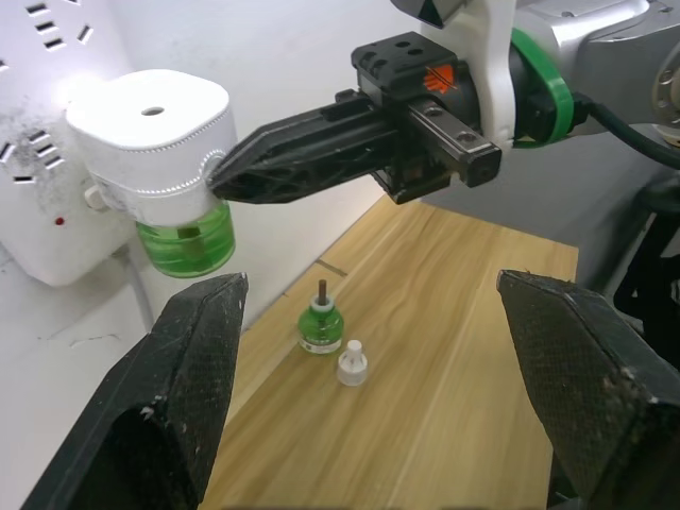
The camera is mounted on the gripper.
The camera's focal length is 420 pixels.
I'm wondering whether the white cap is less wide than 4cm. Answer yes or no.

Yes

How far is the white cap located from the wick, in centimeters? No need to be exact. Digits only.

7

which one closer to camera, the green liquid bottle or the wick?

green liquid bottle

